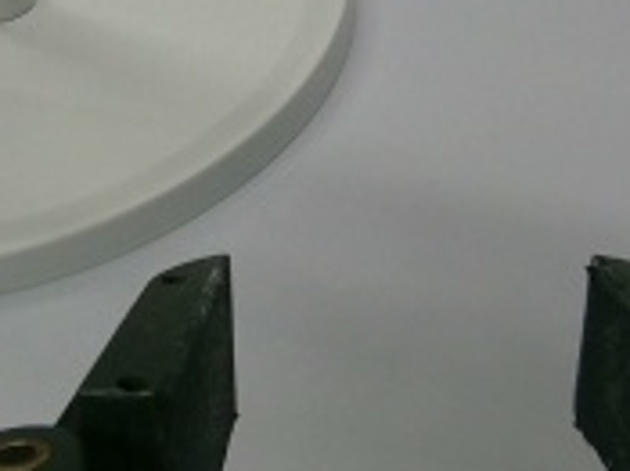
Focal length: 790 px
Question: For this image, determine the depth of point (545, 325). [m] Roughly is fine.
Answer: 0.15 m

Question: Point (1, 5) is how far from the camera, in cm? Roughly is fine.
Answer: 23 cm

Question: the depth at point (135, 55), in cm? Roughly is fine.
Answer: 21 cm

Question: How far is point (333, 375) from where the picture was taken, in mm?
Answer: 153 mm

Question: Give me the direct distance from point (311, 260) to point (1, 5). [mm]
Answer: 127 mm

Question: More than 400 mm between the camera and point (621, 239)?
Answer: No

